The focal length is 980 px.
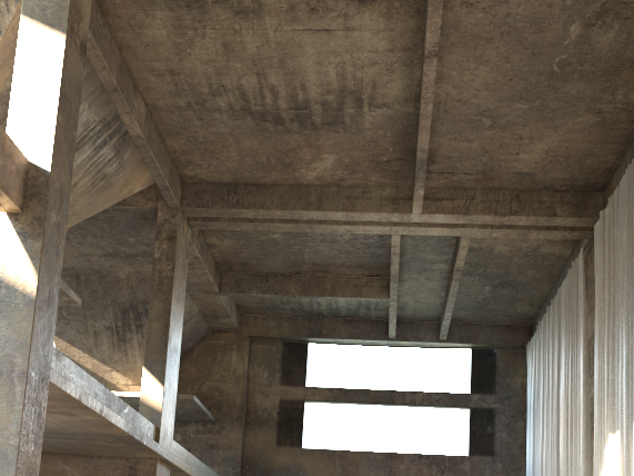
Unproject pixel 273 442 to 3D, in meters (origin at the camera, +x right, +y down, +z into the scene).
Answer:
(-1.23, 5.74, 27.17)

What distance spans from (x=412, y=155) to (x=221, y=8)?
5.19m

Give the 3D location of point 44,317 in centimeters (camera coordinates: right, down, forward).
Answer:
(-321, 93, 1149)

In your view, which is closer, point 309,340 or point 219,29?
point 219,29

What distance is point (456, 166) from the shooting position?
60.3ft

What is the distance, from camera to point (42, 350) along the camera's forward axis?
11.4 m

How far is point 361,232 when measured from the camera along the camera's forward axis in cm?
2021

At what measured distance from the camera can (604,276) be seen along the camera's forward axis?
57.8 ft

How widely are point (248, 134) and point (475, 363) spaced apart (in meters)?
12.7

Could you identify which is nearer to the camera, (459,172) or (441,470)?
(459,172)

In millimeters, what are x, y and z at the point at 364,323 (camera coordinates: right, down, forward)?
(1365, 2421, 27909)

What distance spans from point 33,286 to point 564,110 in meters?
9.15

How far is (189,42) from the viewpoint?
592 inches

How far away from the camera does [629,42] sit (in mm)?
14432

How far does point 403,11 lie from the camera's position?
14.0m

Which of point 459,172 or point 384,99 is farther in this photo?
point 459,172

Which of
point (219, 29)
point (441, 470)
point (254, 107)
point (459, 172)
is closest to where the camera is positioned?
point (219, 29)

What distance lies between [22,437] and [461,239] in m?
11.6

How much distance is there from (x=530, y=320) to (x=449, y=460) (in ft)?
14.7

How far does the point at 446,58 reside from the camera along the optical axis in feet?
49.4

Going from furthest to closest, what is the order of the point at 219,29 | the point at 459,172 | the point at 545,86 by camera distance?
1. the point at 459,172
2. the point at 545,86
3. the point at 219,29

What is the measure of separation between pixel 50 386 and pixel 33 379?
0.85 m

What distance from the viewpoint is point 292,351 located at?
2808cm
